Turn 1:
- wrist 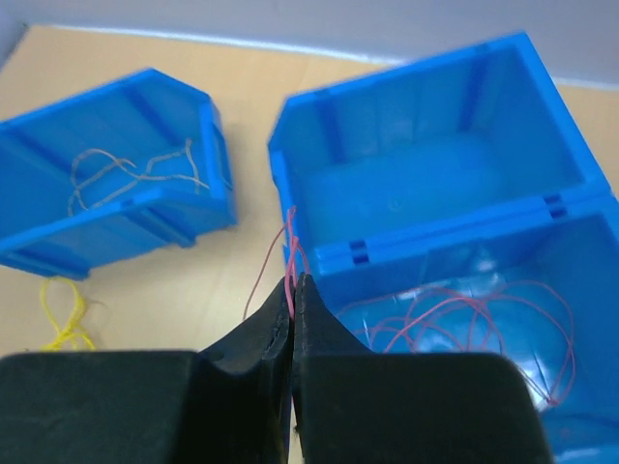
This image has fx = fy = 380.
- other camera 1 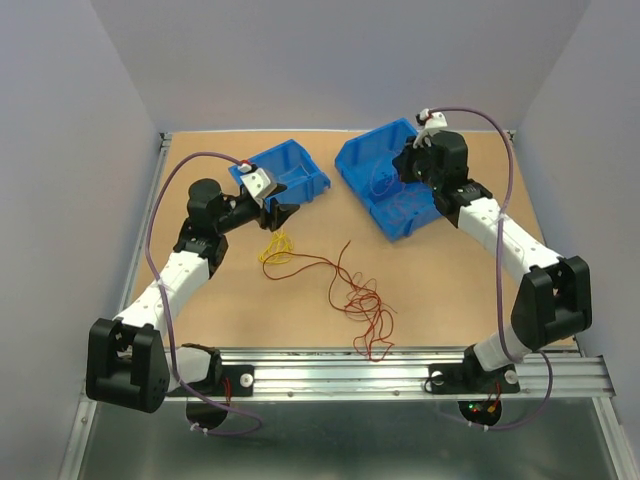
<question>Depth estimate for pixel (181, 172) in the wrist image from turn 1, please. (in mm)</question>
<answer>458 mm</answer>
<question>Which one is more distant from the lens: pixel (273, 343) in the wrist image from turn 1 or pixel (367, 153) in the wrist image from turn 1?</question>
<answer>Pixel (367, 153) in the wrist image from turn 1</answer>
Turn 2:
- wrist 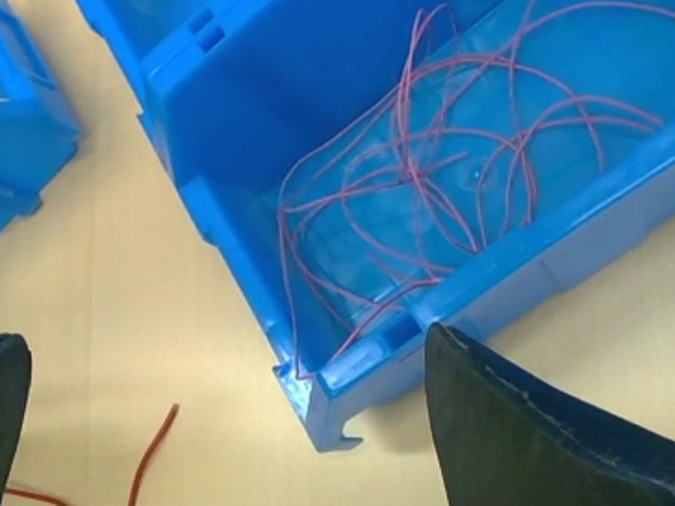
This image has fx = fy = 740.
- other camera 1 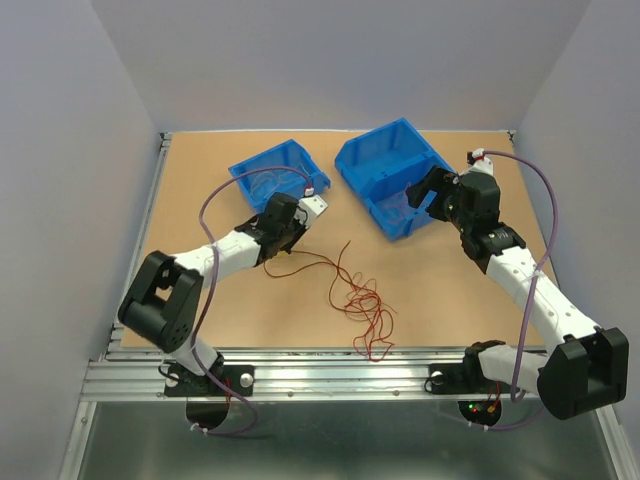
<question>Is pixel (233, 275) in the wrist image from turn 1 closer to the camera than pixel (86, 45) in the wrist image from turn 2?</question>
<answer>Yes</answer>
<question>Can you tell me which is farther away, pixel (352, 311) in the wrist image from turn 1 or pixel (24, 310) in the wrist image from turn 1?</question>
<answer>Pixel (24, 310) in the wrist image from turn 1</answer>
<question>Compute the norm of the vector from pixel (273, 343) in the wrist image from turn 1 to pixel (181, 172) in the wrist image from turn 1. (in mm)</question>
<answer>415 mm</answer>
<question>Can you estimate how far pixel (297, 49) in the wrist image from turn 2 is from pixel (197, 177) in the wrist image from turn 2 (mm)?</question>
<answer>77 mm</answer>
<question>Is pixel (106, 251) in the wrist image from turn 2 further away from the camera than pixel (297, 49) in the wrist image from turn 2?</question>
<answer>Yes</answer>
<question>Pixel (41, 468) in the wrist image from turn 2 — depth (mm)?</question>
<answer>413 mm</answer>
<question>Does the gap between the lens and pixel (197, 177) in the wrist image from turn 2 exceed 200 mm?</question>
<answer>Yes</answer>
